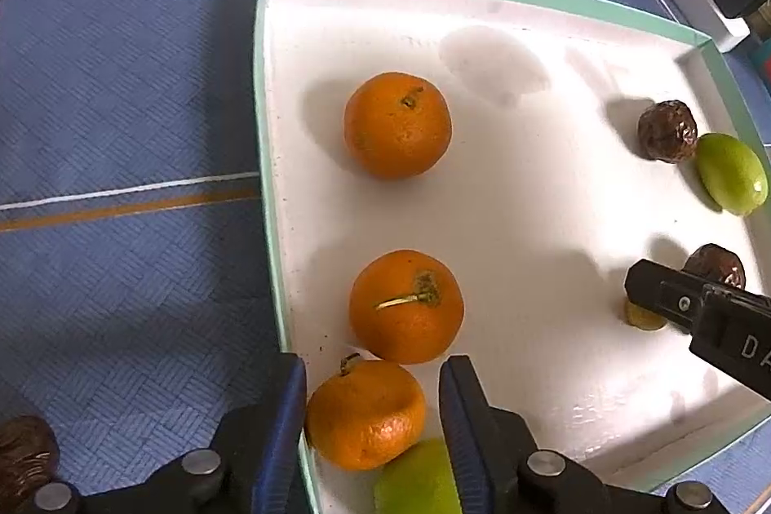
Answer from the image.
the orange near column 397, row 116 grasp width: 37 mm
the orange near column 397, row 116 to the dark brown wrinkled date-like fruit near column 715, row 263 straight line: 161 mm
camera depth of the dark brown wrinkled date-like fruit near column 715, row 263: 190 mm
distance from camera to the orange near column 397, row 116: 162 mm
